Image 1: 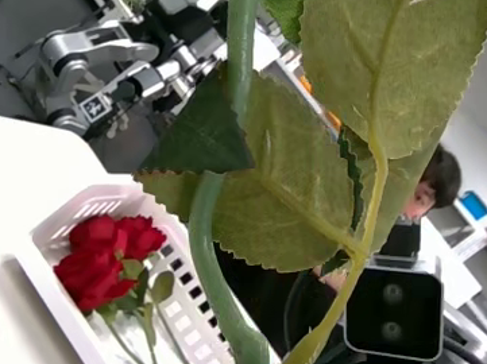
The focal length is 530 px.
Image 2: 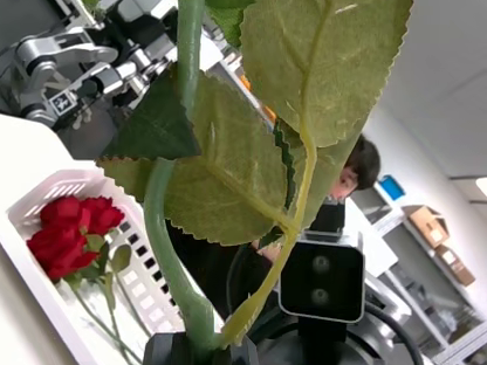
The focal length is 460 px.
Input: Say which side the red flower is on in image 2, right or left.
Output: left
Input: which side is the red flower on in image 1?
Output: left
